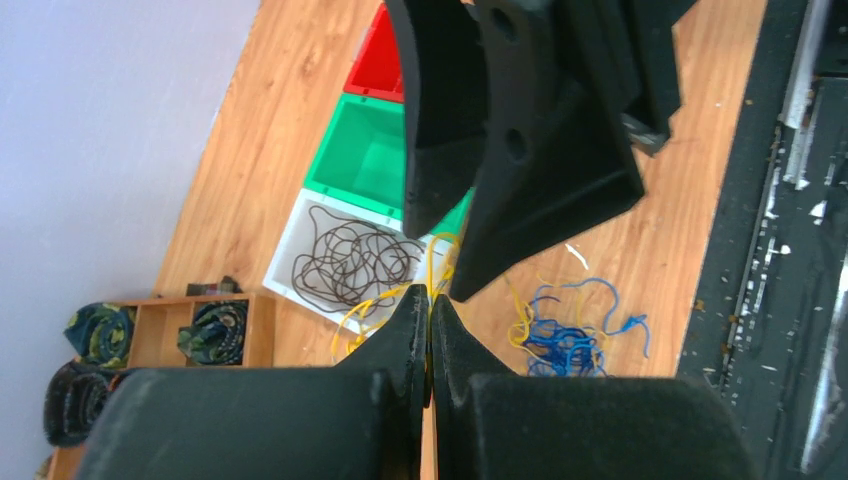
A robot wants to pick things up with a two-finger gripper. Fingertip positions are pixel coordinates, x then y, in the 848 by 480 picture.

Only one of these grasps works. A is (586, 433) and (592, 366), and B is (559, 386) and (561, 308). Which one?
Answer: B

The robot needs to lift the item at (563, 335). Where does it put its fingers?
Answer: [[560, 317], [564, 377]]

